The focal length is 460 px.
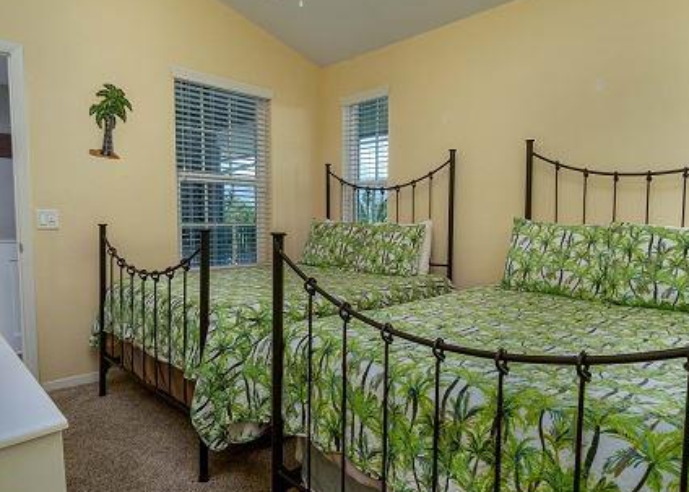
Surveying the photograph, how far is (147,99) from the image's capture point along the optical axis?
3.28m

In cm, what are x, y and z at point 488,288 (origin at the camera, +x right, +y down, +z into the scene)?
(80, 24, 250)

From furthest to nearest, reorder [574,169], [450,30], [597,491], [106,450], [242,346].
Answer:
[450,30], [574,169], [106,450], [242,346], [597,491]

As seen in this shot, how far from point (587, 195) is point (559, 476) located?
6.99 feet

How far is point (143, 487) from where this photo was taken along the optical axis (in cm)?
190

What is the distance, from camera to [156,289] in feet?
8.15

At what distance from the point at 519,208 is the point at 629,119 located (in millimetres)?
774

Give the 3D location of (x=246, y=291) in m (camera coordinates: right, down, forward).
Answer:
(-0.51, 0.24, 2.43)

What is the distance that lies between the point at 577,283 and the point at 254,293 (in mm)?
1582

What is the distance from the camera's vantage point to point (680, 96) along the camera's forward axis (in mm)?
2274

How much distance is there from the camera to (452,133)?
3.29 m

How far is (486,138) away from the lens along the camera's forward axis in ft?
10.2

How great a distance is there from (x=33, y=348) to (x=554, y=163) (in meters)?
3.37

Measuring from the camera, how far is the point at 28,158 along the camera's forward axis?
2.82 metres

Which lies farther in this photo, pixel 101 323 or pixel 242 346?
pixel 101 323

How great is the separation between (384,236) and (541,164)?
1117 mm

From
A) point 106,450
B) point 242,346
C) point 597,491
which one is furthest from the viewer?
point 106,450

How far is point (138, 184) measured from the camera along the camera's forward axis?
328 cm

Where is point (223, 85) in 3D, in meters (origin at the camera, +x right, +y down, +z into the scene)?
(-0.94, -1.25, 3.66)

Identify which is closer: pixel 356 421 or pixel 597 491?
pixel 597 491

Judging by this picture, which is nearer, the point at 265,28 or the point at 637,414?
the point at 637,414

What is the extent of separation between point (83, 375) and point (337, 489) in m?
2.29

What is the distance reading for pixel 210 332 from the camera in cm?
191
